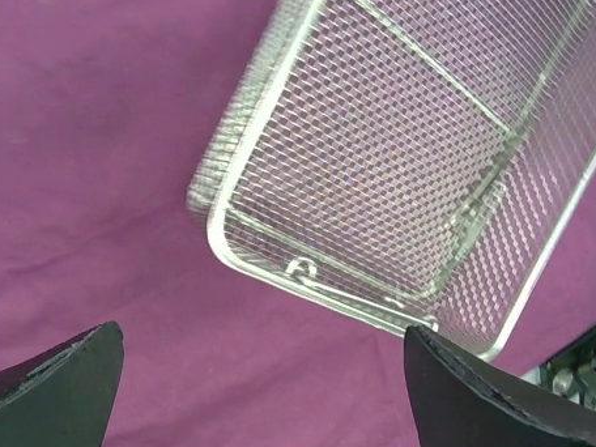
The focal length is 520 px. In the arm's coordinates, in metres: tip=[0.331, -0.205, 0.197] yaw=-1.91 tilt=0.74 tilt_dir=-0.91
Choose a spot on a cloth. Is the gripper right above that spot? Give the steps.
Cloth: at (47, 92)
Where the gripper would land: (143, 226)
Gap right in the picture ≈ -0.045 m
Gap up in the picture ≈ 0.073 m
Picture right, in the arm's axes = (cos(yaw), sin(yaw)) = (cos(-1.91), sin(-1.91)) = (-0.333, -0.943)
Picture up, in the arm's axes = (-sin(yaw), cos(yaw)) = (0.943, -0.333)
Move = gap right · picture right + gap up · picture up = -0.045 · (-0.333, -0.943) + 0.073 · (0.943, -0.333) = (0.084, 0.018) m
Target = tip + move = (0.331, -0.205) + (0.084, 0.018) = (0.415, -0.187) m
Length of the move = √(0.084² + 0.018²) = 0.086 m
Lined up (within 0.02 m)? 0.086 ≥ 0.02, so no
